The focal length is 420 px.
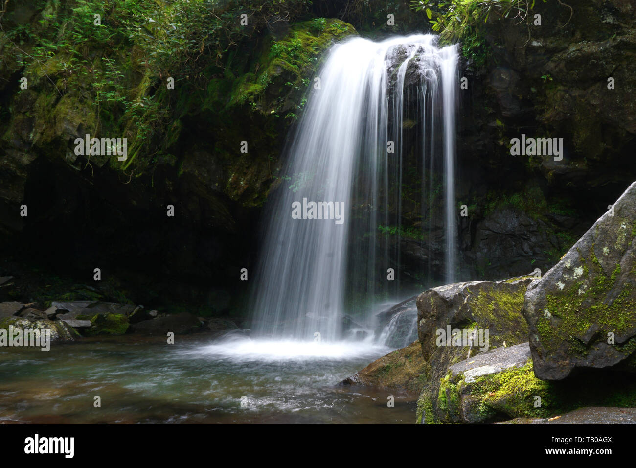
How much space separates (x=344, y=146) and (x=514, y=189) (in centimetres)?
445

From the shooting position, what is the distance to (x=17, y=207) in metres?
12.7

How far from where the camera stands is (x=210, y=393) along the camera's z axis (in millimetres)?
5836

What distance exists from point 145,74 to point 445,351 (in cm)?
1176

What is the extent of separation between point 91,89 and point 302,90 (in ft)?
20.5

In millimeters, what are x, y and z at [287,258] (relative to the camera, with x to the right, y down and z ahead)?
(-842, 667, 11516)

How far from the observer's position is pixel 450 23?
1035cm

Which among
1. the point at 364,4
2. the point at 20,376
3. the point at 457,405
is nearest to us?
the point at 457,405

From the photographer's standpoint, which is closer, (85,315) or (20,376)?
(20,376)

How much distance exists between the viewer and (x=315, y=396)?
555 cm

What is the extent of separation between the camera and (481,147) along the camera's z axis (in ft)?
33.4

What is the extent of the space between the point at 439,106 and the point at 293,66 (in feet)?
12.2

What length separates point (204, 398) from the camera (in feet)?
18.3

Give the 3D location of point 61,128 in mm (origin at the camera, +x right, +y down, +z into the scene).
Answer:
(-7042, -2885, 11492)

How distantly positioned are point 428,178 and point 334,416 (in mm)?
7575

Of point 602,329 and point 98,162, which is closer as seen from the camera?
point 602,329

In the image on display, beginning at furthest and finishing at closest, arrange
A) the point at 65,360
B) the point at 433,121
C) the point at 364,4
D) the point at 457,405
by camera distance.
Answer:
the point at 364,4
the point at 433,121
the point at 65,360
the point at 457,405

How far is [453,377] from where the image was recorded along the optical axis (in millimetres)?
3344

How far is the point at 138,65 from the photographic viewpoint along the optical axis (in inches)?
491

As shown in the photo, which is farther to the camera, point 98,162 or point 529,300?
point 98,162

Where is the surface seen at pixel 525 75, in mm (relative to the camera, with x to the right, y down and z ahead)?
(4244, -3242, 8562)

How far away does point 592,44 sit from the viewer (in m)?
7.53

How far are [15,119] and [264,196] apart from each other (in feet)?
25.5
